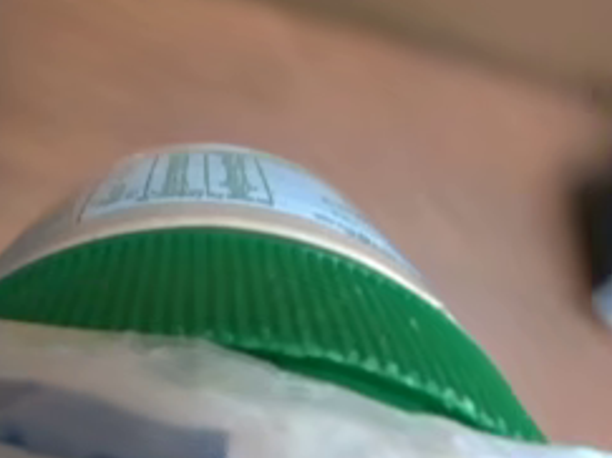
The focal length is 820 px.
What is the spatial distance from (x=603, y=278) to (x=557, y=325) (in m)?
0.056

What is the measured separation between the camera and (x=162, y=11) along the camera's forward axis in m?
0.633

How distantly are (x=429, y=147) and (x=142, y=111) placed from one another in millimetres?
217

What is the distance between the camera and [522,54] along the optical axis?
0.602 m

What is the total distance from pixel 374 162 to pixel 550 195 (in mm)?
136

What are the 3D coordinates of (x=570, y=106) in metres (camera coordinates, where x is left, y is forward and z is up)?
(-0.192, 0.638, 0.090)

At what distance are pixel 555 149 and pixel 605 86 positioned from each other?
0.068 m

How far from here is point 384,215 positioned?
605 millimetres

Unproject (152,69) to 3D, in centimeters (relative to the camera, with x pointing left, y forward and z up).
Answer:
(11.7, 61.0, 12.0)

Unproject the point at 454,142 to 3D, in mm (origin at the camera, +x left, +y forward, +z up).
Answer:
(-110, 644, 66)

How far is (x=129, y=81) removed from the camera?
1.974 feet

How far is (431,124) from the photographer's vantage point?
2.119 ft

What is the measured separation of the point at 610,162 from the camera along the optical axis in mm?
670

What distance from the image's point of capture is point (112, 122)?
585 mm

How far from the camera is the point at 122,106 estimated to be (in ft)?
1.941

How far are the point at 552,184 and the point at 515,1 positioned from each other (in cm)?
15.4

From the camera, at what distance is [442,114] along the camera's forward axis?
652 millimetres

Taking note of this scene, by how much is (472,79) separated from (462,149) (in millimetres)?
53
